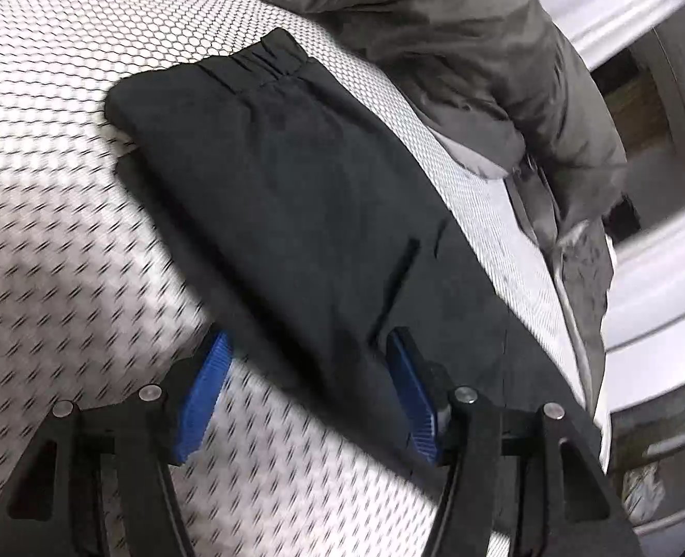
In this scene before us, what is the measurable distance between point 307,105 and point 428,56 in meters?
0.24

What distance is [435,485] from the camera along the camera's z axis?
0.576ft

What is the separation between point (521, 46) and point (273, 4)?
343 millimetres

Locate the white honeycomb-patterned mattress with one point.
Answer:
(34,182)

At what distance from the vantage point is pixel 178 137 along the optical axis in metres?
0.12

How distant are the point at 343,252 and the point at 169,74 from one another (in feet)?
0.48

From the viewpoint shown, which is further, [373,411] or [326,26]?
[326,26]

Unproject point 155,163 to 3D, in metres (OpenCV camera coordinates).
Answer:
(-0.081, -0.050, 0.116)

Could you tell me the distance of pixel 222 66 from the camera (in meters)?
0.16

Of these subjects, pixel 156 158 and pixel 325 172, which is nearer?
pixel 156 158

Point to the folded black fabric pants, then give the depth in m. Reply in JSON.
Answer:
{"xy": [282, 193], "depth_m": 0.165}

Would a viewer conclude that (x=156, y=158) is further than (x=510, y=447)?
Yes

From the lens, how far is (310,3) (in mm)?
290

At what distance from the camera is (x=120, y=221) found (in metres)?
0.11

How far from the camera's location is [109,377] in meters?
0.09

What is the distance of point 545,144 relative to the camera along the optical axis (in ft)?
1.43

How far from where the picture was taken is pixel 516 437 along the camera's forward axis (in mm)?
70

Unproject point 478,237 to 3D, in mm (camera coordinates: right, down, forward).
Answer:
(177, -50, 385)

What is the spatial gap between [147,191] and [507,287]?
0.42m
